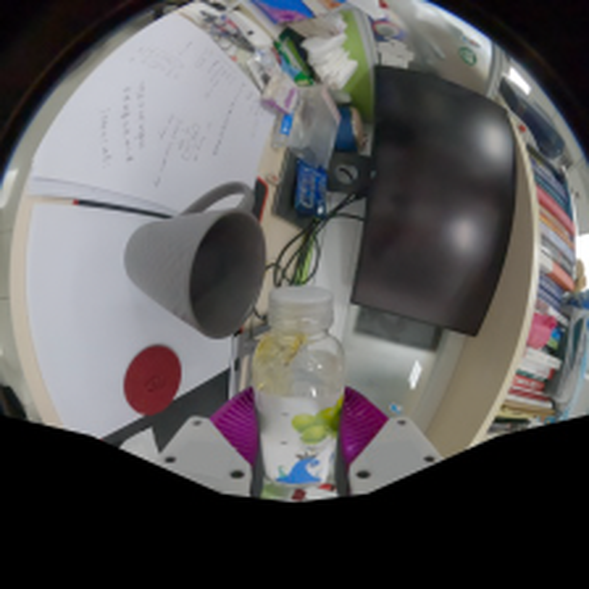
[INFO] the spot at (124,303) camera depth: 158 mm
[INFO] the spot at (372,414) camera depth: 100 mm
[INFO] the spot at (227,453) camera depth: 69 mm
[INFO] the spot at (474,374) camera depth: 349 mm
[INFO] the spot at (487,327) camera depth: 349 mm
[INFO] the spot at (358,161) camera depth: 432 mm
